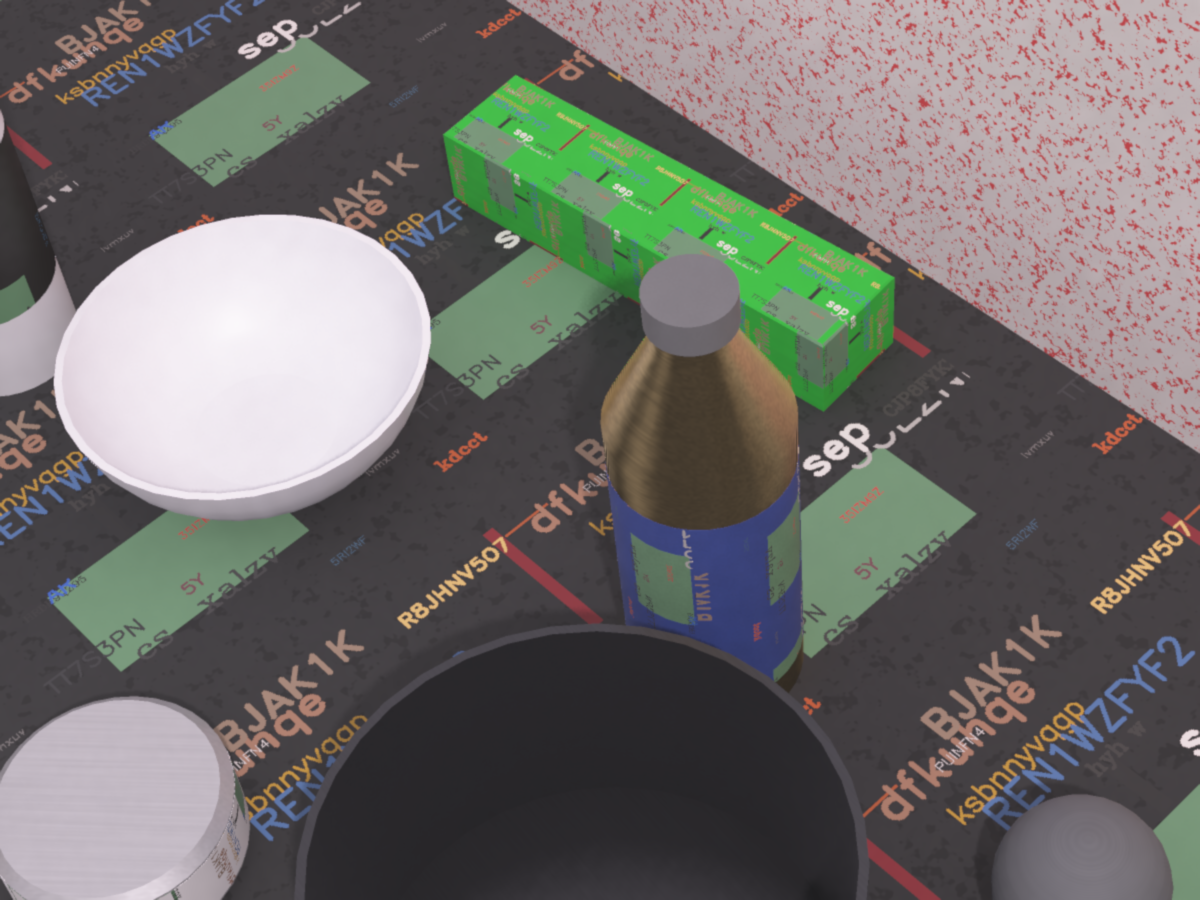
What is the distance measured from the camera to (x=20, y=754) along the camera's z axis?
803 millimetres

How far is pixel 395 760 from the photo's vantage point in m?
0.748

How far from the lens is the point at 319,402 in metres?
0.934

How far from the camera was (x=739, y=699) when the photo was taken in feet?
2.434

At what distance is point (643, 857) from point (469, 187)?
32.6cm

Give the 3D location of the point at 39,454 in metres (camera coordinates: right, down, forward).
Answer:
(-0.224, 0.002, 0.934)

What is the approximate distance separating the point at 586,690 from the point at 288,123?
383 millimetres

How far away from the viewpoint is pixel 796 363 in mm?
905

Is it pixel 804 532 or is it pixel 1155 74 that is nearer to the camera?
pixel 804 532

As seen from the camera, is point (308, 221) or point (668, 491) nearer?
point (668, 491)

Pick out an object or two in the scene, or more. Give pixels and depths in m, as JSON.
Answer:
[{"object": "can", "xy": [122, 807], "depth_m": 0.786}, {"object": "bowl", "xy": [245, 366], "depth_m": 0.949}]

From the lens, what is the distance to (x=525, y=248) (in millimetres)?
985

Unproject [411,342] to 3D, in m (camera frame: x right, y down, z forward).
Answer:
(-0.073, -0.042, 0.911)

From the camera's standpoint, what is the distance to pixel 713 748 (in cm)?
77.4

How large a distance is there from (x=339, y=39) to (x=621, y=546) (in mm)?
396

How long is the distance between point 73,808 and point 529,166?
1.076ft

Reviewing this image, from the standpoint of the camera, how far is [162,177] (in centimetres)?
103.0

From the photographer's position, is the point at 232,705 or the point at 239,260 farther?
the point at 239,260
